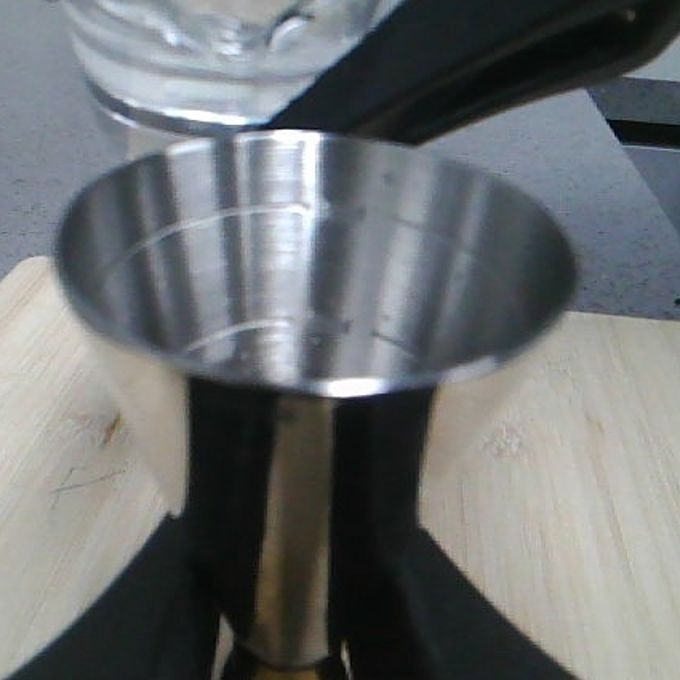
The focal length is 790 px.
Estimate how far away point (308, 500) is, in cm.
6.4
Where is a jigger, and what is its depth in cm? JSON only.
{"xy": [309, 304], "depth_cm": 10.1}
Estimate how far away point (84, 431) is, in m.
0.24
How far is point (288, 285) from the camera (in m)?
0.10
